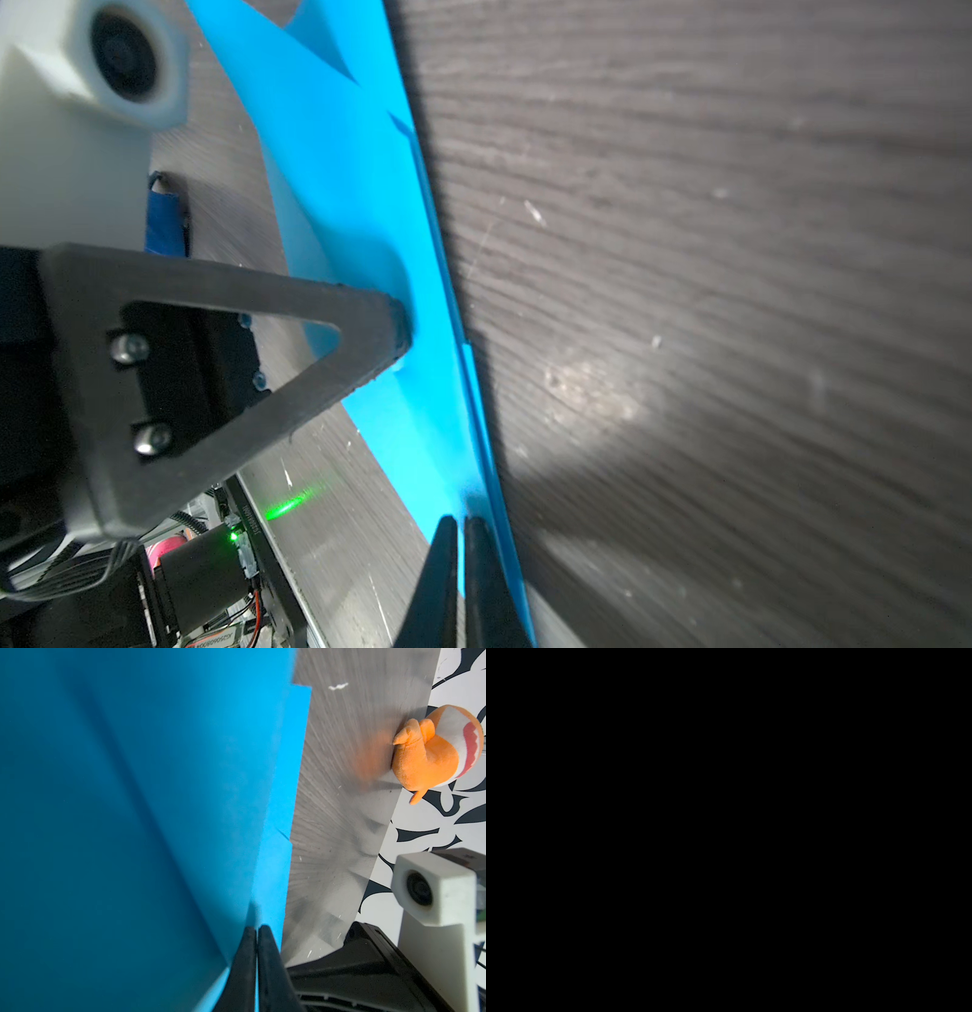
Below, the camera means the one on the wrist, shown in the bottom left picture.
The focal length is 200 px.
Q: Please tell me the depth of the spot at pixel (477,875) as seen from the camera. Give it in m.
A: It's 0.095 m away.
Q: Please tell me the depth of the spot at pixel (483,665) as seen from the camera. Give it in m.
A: It's 0.382 m away.
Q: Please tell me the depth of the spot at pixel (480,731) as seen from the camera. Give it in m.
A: It's 0.287 m away.
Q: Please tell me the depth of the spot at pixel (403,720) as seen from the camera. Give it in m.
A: It's 0.257 m away.
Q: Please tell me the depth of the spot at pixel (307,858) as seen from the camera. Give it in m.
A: It's 0.132 m away.
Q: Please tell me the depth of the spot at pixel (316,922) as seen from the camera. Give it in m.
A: It's 0.216 m away.
